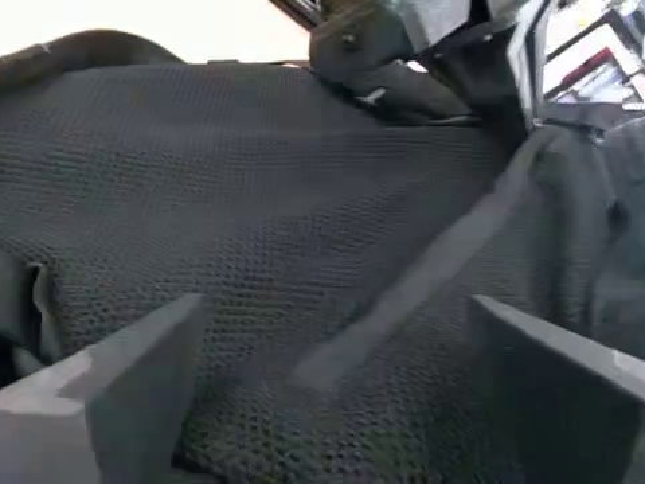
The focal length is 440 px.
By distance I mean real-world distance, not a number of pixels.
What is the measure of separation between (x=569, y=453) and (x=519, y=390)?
0.57 inches

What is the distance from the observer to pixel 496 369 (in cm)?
9.6

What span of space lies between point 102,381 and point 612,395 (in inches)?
2.94

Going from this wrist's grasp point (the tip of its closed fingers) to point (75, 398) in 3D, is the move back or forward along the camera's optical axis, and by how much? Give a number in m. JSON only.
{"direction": "back", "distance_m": 0.053}

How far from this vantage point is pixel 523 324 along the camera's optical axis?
89 millimetres

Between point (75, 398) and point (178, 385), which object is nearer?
point (75, 398)

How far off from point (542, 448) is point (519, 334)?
0.021 meters

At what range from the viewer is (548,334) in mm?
85

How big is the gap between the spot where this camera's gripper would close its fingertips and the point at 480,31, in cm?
14.8

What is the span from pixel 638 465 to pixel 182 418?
0.079m

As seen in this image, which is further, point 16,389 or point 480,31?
point 480,31

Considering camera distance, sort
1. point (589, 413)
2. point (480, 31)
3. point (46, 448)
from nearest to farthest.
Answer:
point (46, 448)
point (589, 413)
point (480, 31)

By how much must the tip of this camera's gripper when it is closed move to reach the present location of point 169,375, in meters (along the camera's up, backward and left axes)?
(-0.007, 0.029, 0.033)

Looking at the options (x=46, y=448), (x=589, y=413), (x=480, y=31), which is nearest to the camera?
(x=46, y=448)

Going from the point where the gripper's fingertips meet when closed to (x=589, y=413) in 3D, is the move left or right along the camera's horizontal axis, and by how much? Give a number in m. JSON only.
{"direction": "right", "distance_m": 0.038}

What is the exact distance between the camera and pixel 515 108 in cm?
21.3

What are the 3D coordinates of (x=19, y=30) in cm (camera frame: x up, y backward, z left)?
(13.3, -26.1, 19.1)

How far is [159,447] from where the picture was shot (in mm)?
78

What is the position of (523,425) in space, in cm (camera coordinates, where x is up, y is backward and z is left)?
(-3.6, -8.7, -3.9)

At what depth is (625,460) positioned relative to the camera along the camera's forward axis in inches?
2.52

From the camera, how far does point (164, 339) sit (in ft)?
0.255

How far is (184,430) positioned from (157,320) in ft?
0.100

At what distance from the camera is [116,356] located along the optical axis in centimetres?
6.8

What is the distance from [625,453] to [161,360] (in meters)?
0.074

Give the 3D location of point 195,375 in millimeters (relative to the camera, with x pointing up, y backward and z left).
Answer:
(-32, -103, 31)

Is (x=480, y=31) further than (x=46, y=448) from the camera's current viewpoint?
Yes

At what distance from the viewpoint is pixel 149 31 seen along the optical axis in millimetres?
334
